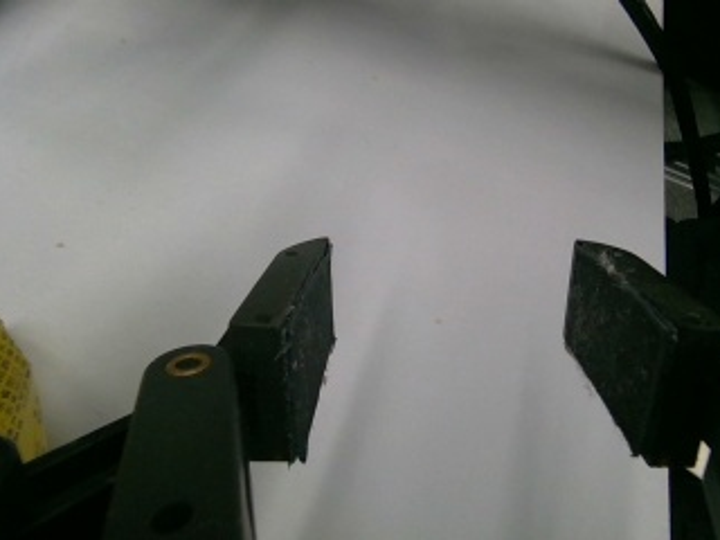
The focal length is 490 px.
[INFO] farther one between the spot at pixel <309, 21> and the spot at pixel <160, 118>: the spot at pixel <309, 21>
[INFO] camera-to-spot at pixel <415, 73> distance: 255 millimeters
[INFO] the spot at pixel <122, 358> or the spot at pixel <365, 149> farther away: the spot at pixel <365, 149>
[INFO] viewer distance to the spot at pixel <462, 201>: 218 millimeters
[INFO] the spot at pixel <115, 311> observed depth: 171 millimeters
